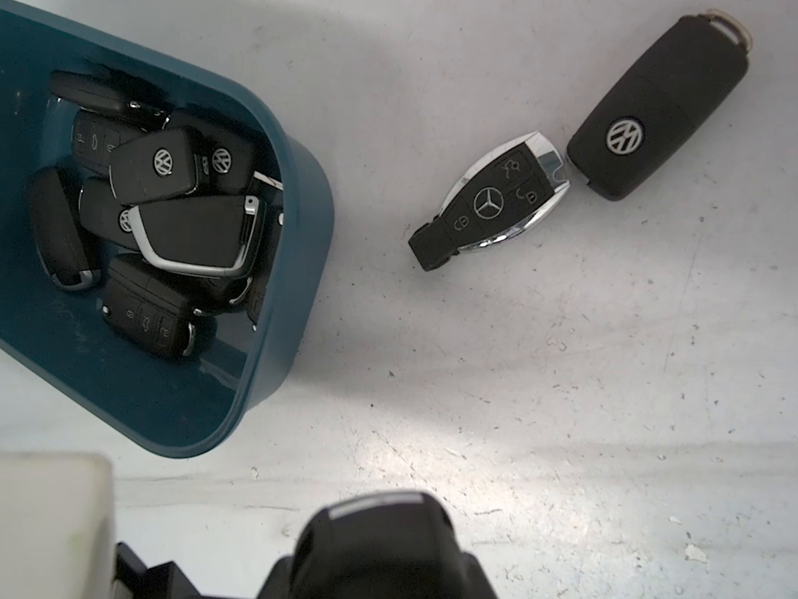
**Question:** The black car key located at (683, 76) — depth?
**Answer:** 16.9cm

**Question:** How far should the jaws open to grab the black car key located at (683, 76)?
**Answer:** 3.3cm

